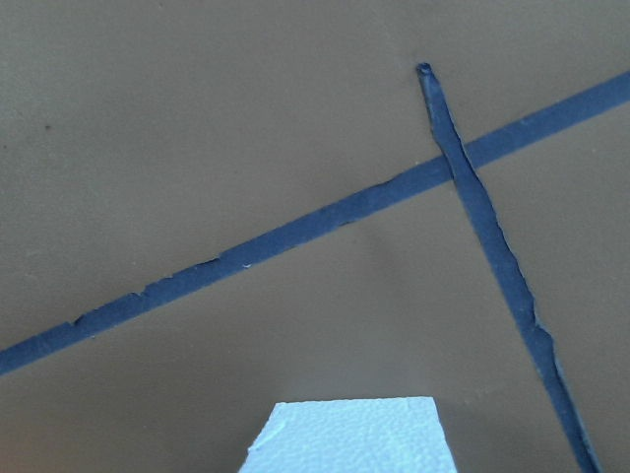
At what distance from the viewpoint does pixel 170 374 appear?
18.3 cm

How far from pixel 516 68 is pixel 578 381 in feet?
0.376

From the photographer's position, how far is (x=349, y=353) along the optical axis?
17.4 cm

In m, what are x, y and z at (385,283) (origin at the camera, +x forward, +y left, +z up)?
(0.172, -0.026, -0.017)

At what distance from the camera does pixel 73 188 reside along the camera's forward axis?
0.615 feet

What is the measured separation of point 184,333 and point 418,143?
11.7cm

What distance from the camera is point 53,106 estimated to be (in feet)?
0.617

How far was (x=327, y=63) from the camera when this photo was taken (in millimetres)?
173

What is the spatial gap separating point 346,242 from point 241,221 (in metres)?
0.042

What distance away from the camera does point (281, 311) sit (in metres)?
0.177

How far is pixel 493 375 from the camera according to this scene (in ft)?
0.548

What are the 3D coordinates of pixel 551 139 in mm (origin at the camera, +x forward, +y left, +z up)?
(163, -84, 36)

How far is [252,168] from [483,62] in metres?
0.094

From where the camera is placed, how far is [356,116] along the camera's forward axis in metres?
0.172

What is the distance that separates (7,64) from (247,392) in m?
0.168

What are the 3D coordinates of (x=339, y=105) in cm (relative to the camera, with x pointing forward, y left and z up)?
(17.3, -0.9, 5.0)

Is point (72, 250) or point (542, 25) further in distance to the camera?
point (72, 250)

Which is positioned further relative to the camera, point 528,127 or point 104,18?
point 104,18

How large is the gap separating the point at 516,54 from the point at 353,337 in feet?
0.390

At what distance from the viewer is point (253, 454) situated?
136 millimetres

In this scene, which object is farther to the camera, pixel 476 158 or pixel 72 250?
pixel 72 250
